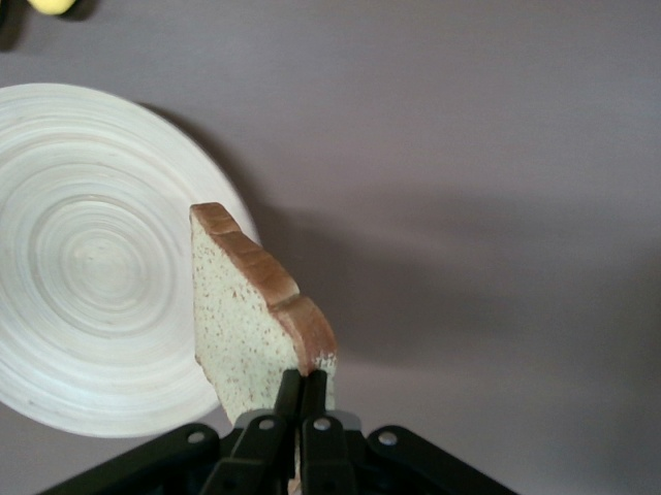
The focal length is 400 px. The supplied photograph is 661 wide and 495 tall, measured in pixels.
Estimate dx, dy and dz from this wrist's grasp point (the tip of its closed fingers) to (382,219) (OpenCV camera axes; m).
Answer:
(0.052, -0.085, 0.169)

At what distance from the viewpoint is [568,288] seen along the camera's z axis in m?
0.34

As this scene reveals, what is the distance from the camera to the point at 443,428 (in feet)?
1.27

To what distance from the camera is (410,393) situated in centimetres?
37.9

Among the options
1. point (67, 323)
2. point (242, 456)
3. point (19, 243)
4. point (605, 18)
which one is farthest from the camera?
point (67, 323)

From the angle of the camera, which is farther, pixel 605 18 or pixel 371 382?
pixel 371 382

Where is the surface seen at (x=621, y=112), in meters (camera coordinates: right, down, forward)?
(0.219, -0.104, 0.301)

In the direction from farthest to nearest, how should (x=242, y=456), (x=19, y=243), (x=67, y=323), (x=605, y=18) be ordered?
1. (x=67, y=323)
2. (x=19, y=243)
3. (x=605, y=18)
4. (x=242, y=456)

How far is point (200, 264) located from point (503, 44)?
10.44 inches

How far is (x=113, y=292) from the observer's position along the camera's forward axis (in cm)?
34.9

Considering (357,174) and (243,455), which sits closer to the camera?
(243,455)

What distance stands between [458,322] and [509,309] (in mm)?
46

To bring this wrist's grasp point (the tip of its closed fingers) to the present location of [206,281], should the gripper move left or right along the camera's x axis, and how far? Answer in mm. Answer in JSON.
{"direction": "left", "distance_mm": 55}

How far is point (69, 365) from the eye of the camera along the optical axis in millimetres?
366

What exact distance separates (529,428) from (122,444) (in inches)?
16.21

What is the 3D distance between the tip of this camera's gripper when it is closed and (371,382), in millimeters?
228

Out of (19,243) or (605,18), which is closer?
(605,18)

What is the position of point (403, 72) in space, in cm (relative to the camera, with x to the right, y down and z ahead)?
(5.3, -13.4, 30.1)

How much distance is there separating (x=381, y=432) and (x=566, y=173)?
0.952ft

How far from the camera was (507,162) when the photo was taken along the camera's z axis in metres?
0.32

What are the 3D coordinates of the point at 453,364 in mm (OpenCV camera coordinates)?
(111, 107, 368)

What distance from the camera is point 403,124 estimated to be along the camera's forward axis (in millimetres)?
311

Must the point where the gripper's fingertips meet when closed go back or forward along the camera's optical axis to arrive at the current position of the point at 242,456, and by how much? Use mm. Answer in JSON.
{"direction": "back", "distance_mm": 63}

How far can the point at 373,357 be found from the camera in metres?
0.37

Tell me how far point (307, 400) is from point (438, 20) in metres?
0.28

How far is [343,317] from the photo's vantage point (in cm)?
36.0

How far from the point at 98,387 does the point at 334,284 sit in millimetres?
238
